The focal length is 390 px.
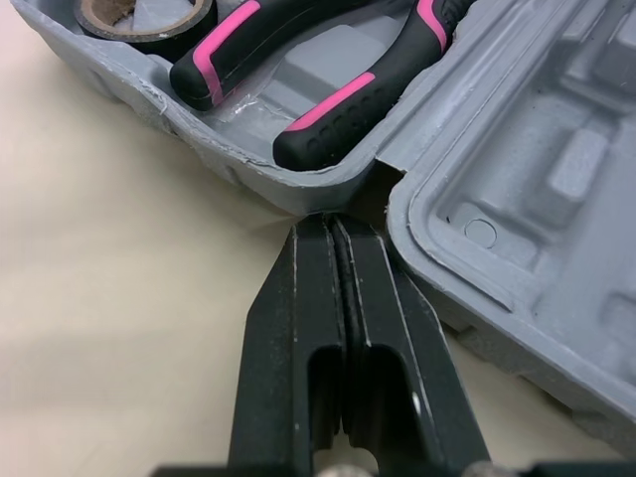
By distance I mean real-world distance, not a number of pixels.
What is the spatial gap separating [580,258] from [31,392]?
127mm

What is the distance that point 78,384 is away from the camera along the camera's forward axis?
85mm

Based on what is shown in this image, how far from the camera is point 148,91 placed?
9.8 centimetres

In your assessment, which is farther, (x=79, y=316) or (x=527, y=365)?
(x=79, y=316)

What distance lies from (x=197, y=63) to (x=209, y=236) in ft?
0.148

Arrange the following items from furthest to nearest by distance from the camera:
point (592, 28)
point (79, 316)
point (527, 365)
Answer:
1. point (592, 28)
2. point (79, 316)
3. point (527, 365)

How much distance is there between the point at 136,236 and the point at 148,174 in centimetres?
1.9

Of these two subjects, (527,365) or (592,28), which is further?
(592,28)

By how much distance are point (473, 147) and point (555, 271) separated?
0.111ft

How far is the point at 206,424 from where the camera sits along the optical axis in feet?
0.258

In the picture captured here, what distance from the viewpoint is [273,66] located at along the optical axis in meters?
0.120

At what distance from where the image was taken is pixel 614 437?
0.072 metres

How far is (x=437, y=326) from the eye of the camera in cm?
6.4

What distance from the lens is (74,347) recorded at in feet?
0.292

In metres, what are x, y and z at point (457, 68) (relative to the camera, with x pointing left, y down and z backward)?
(-0.037, -0.046, -0.103)

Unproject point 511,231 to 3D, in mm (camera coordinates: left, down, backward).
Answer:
(-47, -2, -95)

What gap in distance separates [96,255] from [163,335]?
0.030 meters

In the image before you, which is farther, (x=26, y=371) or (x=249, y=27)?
(x=249, y=27)

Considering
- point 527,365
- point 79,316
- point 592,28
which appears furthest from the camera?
point 592,28

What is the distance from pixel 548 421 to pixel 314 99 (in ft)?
0.327

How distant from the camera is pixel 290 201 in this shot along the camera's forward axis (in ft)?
0.300

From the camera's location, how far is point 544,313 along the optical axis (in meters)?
0.081

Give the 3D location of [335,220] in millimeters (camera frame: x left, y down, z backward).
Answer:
(-4, -4, -88)
